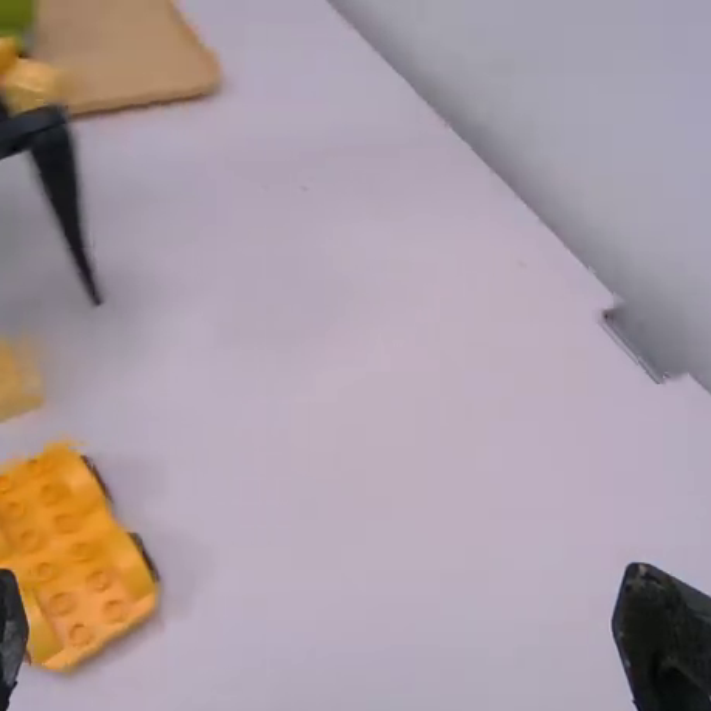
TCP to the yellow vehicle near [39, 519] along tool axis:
15.1 cm
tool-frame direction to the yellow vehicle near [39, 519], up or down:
down
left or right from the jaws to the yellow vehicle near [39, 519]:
left
